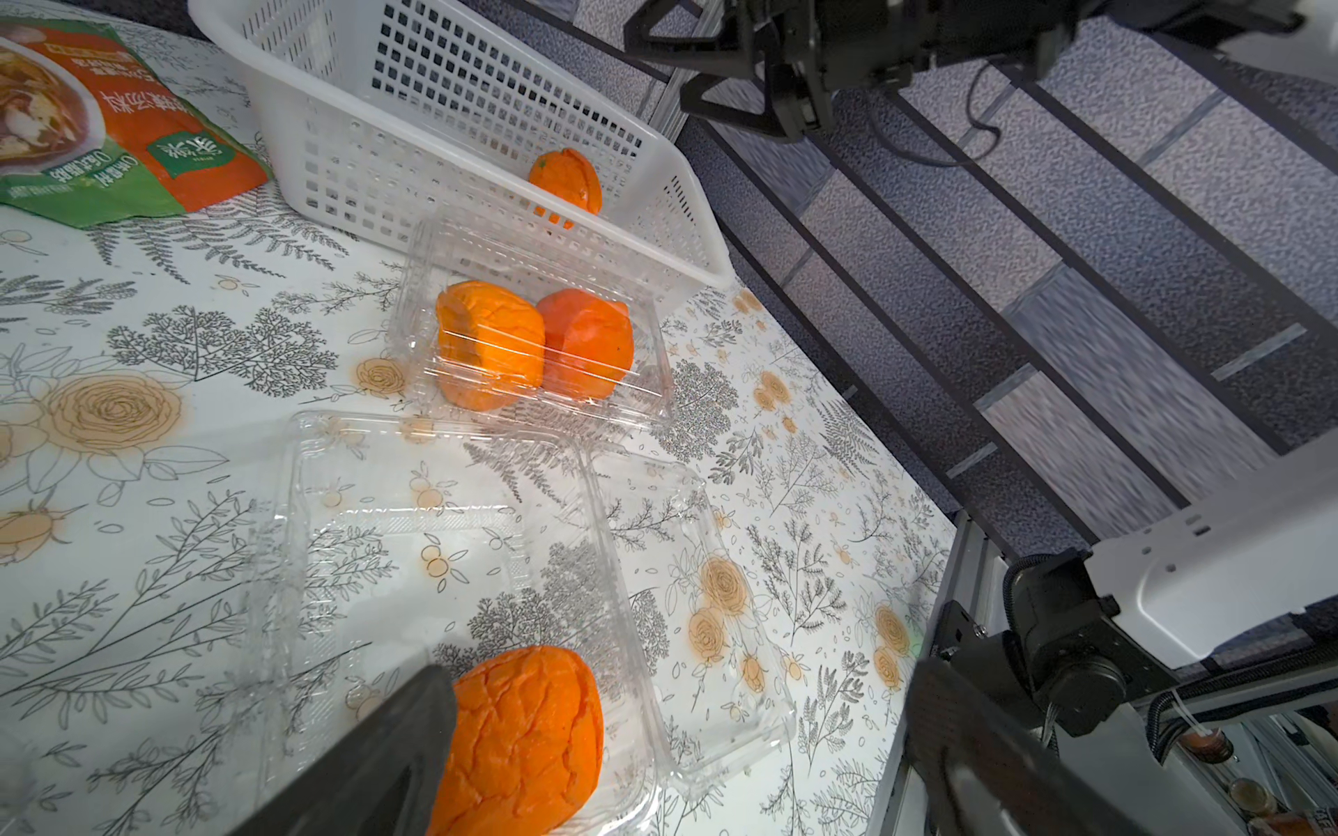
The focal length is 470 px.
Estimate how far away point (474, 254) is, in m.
0.329
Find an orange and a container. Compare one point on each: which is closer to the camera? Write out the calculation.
Orange: pixel (587, 326), depth ≈ 31.0 cm
Container: pixel (420, 102), depth ≈ 44.5 cm
Comparison: 31.0 < 44.5
Answer: orange
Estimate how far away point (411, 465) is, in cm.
25.9
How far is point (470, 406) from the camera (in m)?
0.283
